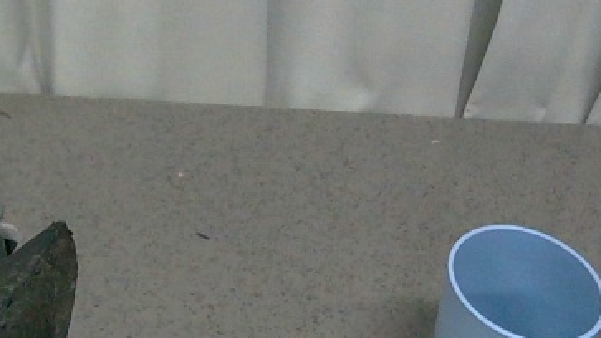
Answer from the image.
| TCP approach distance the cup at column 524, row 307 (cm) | 19.7 |
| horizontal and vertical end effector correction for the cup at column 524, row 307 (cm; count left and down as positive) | (-12.7, 21.2) |
